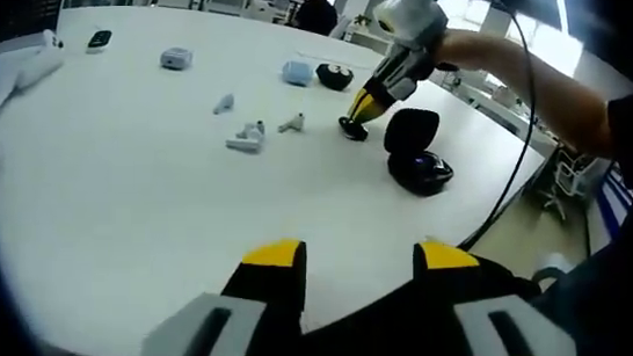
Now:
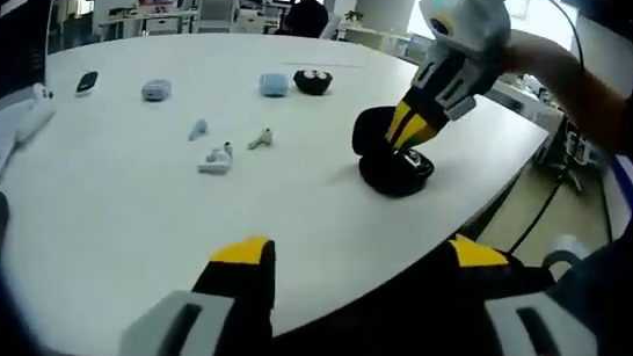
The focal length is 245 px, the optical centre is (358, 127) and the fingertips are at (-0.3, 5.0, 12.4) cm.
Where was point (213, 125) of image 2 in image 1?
[238, 103]
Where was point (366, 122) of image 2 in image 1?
[401, 120]
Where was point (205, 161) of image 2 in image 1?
[235, 137]
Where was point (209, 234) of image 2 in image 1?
[238, 218]
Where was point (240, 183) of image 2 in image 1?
[270, 166]
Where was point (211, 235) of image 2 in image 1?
[241, 219]
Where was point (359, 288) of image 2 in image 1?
[385, 286]
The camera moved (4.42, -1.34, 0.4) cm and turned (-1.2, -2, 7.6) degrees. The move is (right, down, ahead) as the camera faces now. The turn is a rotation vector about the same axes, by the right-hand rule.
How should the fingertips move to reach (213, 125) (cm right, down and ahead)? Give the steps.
In image 1: (238, 103)
Lens distortion: too large to triangulate
Depth by eye ≈ 27.2 cm
Right of the camera ≈ -18.3 cm
Down from the camera ≈ -0.2 cm
From the fingertips = (right, down, depth) − fingertips = (-18.3, -0.2, 27.2) − (-0.3, 5.0, 12.4) = (-18.0, -5.2, 14.8) cm
Between the fingers? no
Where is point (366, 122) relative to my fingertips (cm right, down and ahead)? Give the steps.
In image 1: (401, 120)
Lens distortion: small
With the camera's turn undone = (401, 120) rotated by (1.2, 2, -7.6) degrees = (408, 109)
Shift in x = 408 − 366 = 42 px
Pixels from centre = 408 − 358 = 50 px
Depth = (focal length × move right − pixels from centre × move ahead) / shift = (245 × 4.42 − 50 × 0.4) / 42 = (1082.9 − 20) / 42 = 1062.9 / 42 = 25.3 cm
Right of the camera = (x − centre x) × depth / focal length = (366 − 358) × 25.3 / 245 = 0.8 cm
Down from the camera = (y − centre y) × depth / focal length = (122 − 127) × 25.3 / 245 = -0.5 cm
From the fingertips = (right, down, depth) − fingertips = (0.8, -0.5, 25.3) − (-0.3, 5.0, 12.4) = (1.1, -5.5, 12.9) cm
Between the fingers? no
